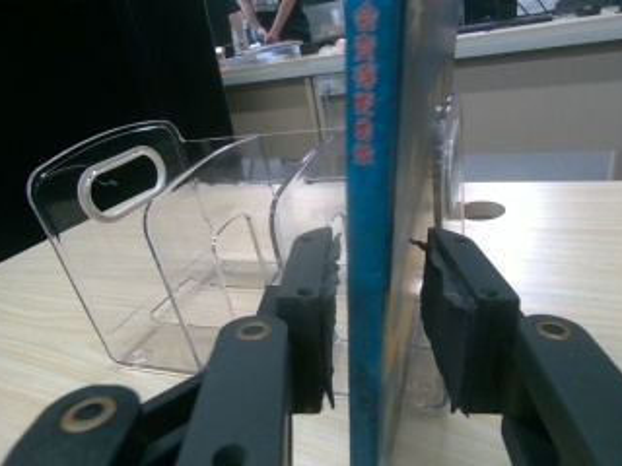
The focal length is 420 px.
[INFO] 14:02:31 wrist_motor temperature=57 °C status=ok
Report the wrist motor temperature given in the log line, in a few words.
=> 57 °C
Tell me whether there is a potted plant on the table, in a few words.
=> No, there isn't.
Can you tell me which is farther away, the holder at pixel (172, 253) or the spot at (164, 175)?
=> The spot at (164, 175)
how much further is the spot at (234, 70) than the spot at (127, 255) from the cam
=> ~153.9 cm
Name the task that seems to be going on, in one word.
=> Organizing
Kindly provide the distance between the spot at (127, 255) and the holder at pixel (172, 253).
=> ~6.7 cm
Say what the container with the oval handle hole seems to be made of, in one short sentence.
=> It seems to be made of clear plastic.
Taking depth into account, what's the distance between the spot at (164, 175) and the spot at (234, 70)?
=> ~165.7 cm
